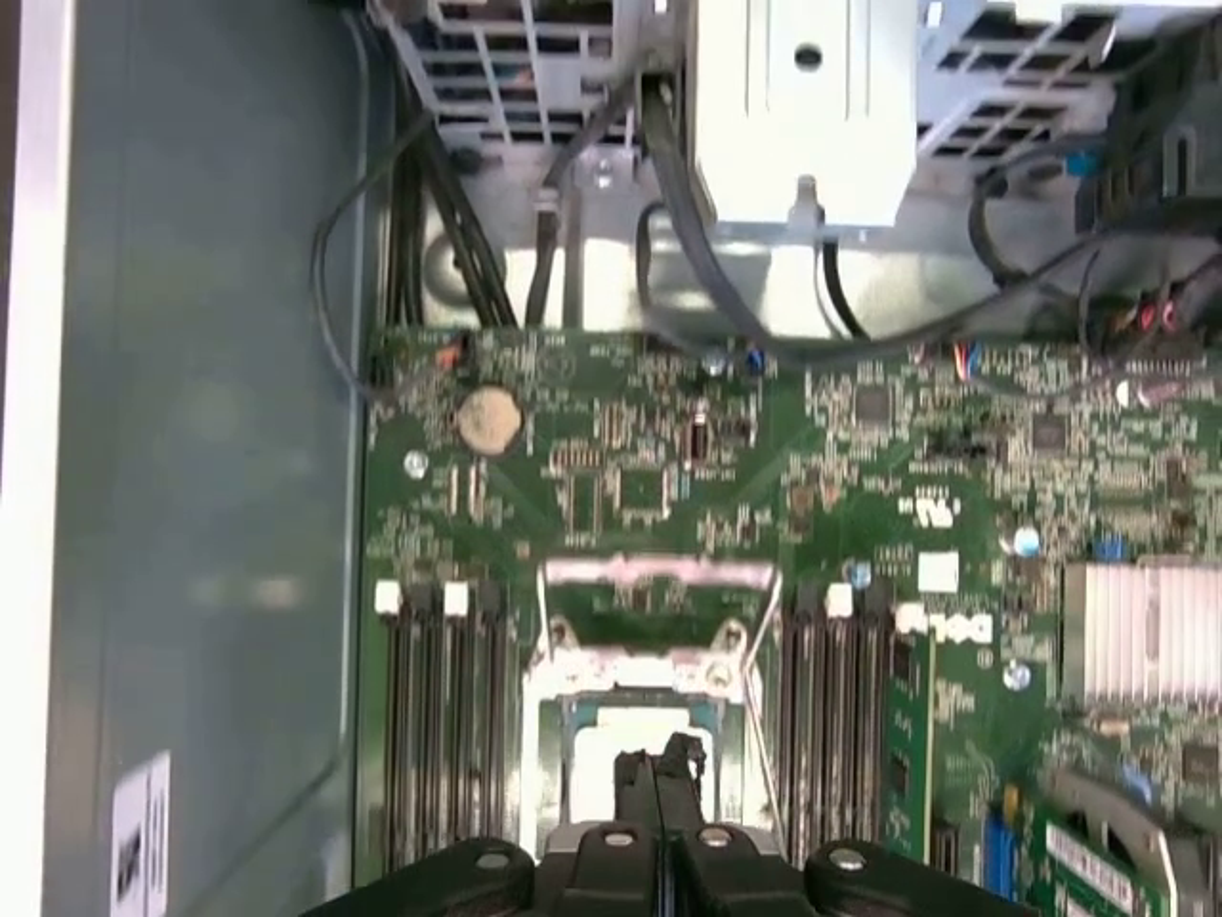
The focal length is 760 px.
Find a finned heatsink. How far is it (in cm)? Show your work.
Pixel: (1142, 625)
Edge pixels: (1142, 566), (1142, 702)
Apparent size = 702 - 566 = 136 px
Actual size: about 4.3 cm
Depth = focal length * actual size / apparent size = 760 * 4.3 / 136 = 24.0 cm
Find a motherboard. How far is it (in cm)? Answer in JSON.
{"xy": [919, 593], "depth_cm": 24.5}
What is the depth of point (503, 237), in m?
0.263
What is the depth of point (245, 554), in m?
0.170
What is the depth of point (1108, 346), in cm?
24.1
